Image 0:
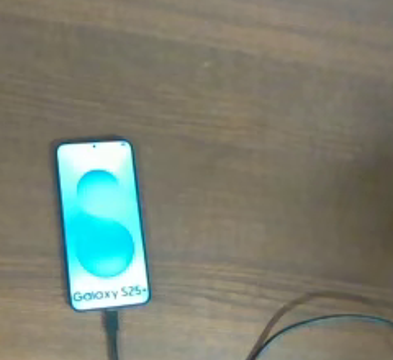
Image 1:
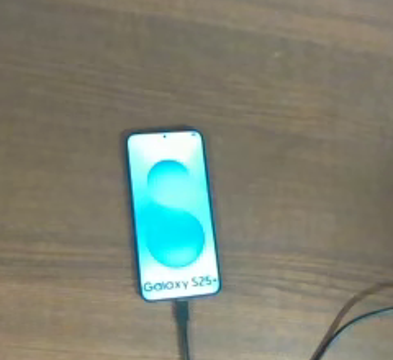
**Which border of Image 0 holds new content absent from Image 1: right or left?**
right

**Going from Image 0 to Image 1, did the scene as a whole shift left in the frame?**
no

